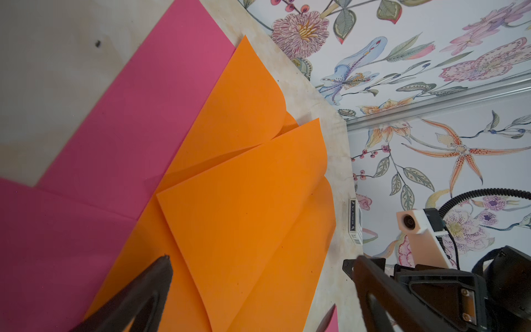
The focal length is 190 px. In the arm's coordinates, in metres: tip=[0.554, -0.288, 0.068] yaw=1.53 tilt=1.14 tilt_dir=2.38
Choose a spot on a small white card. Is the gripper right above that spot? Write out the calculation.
Small white card: at (356, 221)
Going straight down, the gripper lands at: (200, 256)
Gap right in the picture ≈ 0.439 m
Gap up in the picture ≈ 0.018 m
Picture right, in the arm's axes = (cos(yaw), sin(yaw)) = (cos(1.53), sin(1.53)) = (0.041, 0.999)
Picture up, in the arm's axes = (-sin(yaw), cos(yaw)) = (-0.999, 0.041)
Move = gap right × picture right + gap up × picture up = 0.439 × (0.041, 0.999) + 0.018 × (-0.999, 0.041) = (0.000, 0.439) m
New position = tip + move = (0.554, -0.288) + (0.000, 0.439) = (0.554, 0.151) m
Distance to move = √(0.000² + 0.439²) = 0.439 m
Lined up (within 0.02 m)? 0.439 ≥ 0.02, so no
